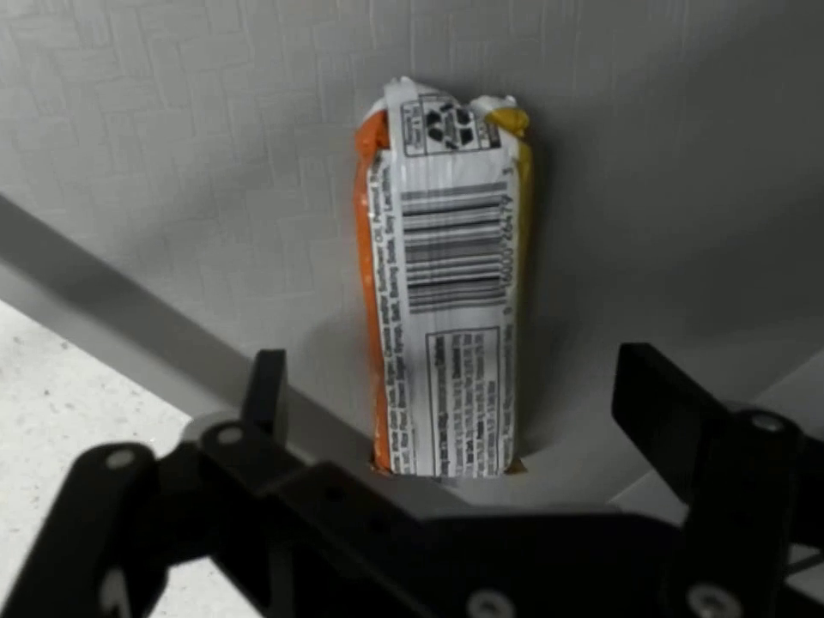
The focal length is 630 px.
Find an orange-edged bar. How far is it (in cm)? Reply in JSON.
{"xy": [452, 282], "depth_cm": 15.7}
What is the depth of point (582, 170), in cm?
16.7
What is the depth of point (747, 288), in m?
0.181
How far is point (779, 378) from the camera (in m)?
0.195
